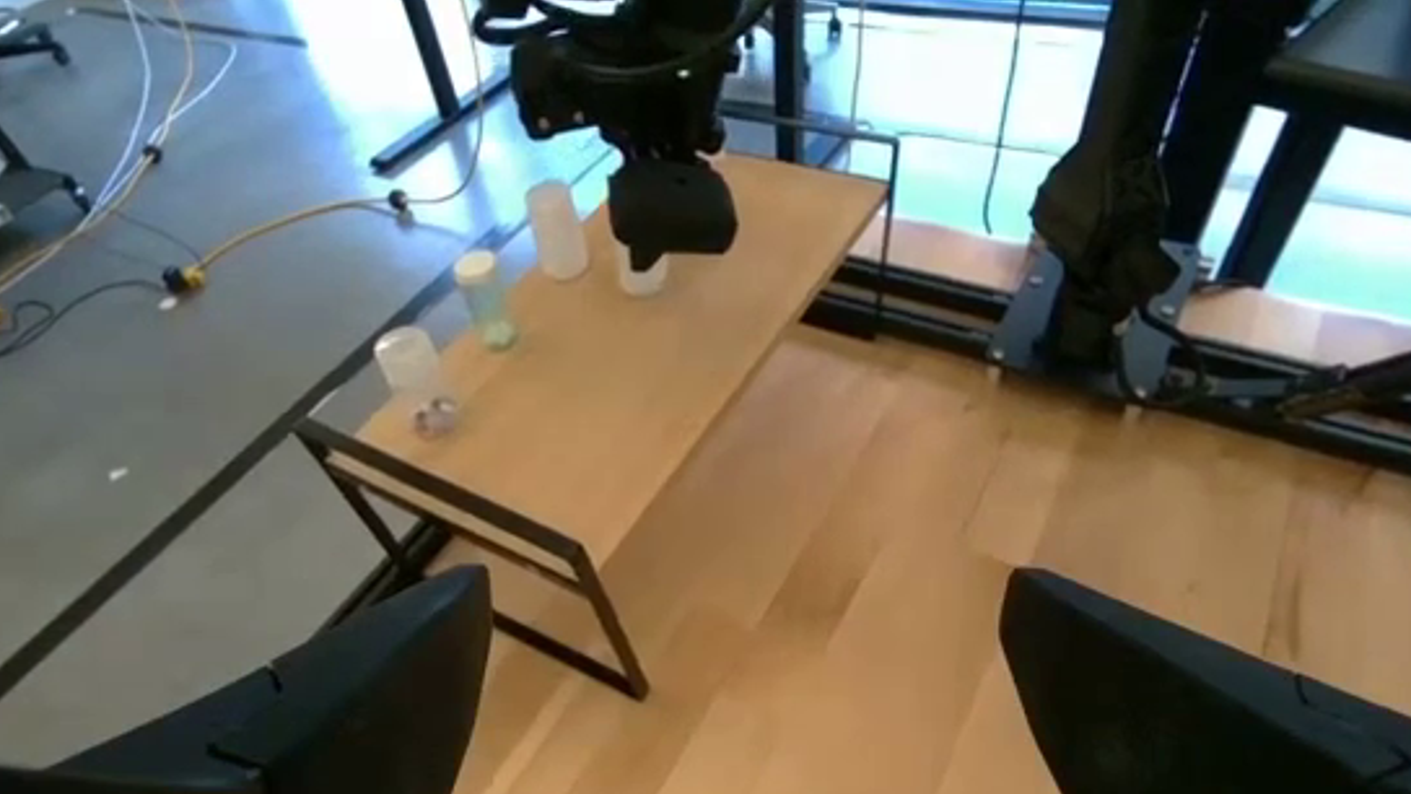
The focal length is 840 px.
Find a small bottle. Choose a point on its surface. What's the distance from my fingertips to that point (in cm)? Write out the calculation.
Where the fingertips would meet: at (747, 618), depth ≈ 11.0 cm
Small bottle: at (481, 265), depth ≈ 51.1 cm
Ahead = object depth − fingertip depth = 51.1 − 11.0 = 40.1 cm
Right of the fingertips ≈ -12.5 cm
Down from the fingertips ≈ -14.4 cm
Total distance = √(ahead² + right² + down²) = √(40.1² + (-12.5)² + (-14.4)²) = 44.4 cm
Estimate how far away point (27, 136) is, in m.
3.38
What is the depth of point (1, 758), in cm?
152.6
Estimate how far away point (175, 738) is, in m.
0.06
